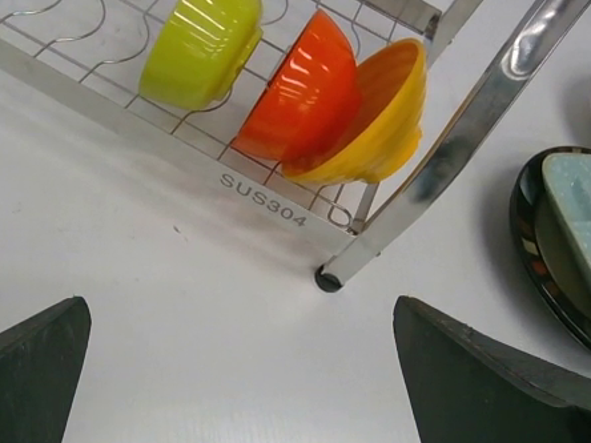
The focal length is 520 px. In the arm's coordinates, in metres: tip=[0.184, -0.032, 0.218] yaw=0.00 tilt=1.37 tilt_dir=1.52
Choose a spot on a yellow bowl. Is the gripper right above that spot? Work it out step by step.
Yellow bowl: at (210, 33)
Going straight down, the gripper lands at: (162, 425)
Gap right in the image ≈ 0.002 m
Gap up in the image ≈ 0.225 m
Image right, in the arm's axes = (cos(yaw), sin(yaw)) = (cos(0.00), sin(0.00)) = (1.000, 0.000)
Image up, in the arm's axes = (-sin(yaw), cos(yaw)) = (0.000, 1.000)
Move = gap right · image right + gap up · image up = 0.002 · (1.000, 0.000) + 0.225 · (0.000, 1.000) = (0.002, 0.225) m
Target = tip + move = (0.184, -0.032) + (0.002, 0.225) = (0.186, 0.193) m
Length of the move = √(0.002² + 0.225²) = 0.225 m
Lined up (within 0.02 m)? 0.225 ≥ 0.02, so no
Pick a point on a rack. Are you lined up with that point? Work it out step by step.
Rack: at (63, 3)
Going straight down, the gripper lands at: (162, 425)
Gap right in the image ≈ -0.116 m
Gap up in the image ≈ 0.351 m
Image right, in the arm's axes = (cos(yaw), sin(yaw)) = (cos(0.00), sin(0.00)) = (1.000, 0.000)
Image up, in the arm's axes = (-sin(yaw), cos(yaw)) = (0.000, 1.000)
Move = gap right · image right + gap up · image up = -0.116 · (1.000, 0.000) + 0.351 · (0.000, 1.000) = (-0.116, 0.351) m
Target = tip + move = (0.184, -0.032) + (-0.116, 0.351) = (0.068, 0.319) m
Length of the move = √((-0.116)² + 0.351²) = 0.370 m
Lined up (within 0.02 m)? 0.370 ≥ 0.02, so no
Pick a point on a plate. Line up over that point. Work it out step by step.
Plate: at (542, 246)
Going straight down, the gripper lands at: (162, 425)
Gap right in the image ≈ 0.318 m
Gap up in the image ≈ 0.159 m
Image right, in the arm's axes = (cos(yaw), sin(yaw)) = (cos(0.00), sin(0.00)) = (1.000, 0.000)
Image up, in the arm's axes = (-sin(yaw), cos(yaw)) = (0.000, 1.000)
Move = gap right · image right + gap up · image up = 0.318 · (1.000, 0.000) + 0.159 · (0.000, 1.000) = (0.318, 0.159) m
Target = tip + move = (0.184, -0.032) + (0.318, 0.159) = (0.502, 0.127) m
Length of the move = √(0.318² + 0.159²) = 0.356 m
Lined up before moving (within 0.02 m)? 0.356 ≥ 0.02, so no
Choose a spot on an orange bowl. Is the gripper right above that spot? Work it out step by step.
Orange bowl: at (305, 107)
Going straight down, the gripper lands at: (162, 425)
Gap right in the image ≈ 0.069 m
Gap up in the image ≈ 0.187 m
Image right, in the arm's axes = (cos(yaw), sin(yaw)) = (cos(0.00), sin(0.00)) = (1.000, 0.000)
Image up, in the arm's axes = (-sin(yaw), cos(yaw)) = (0.000, 1.000)
Move = gap right · image right + gap up · image up = 0.069 · (1.000, 0.000) + 0.187 · (0.000, 1.000) = (0.069, 0.187) m
Target = tip + move = (0.184, -0.032) + (0.069, 0.187) = (0.253, 0.155) m
Length of the move = √(0.069² + 0.187²) = 0.199 m
Lined up (within 0.02 m)? 0.199 ≥ 0.02, so no
